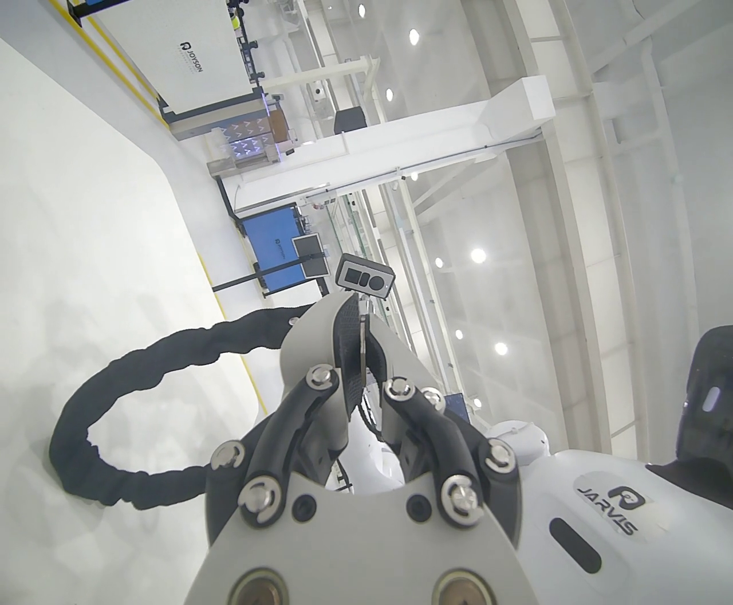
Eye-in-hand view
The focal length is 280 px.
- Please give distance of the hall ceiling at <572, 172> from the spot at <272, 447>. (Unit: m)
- The distance separating the hall ceiling at <572, 172> and the spot at <272, 447> is roughly 4.812 metres.
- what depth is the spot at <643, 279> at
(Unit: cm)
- The distance from the camera to the spot at <643, 279> is 333.4 centimetres.
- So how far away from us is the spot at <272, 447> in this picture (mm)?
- The spot at <272, 447> lies at roughly 70 millimetres from the camera.
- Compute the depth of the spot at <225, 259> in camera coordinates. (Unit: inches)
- The spot at <225, 259> lies at roughly 131.3 inches from the camera.
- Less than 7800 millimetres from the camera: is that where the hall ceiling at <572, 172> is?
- yes
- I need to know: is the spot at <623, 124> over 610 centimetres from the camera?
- no
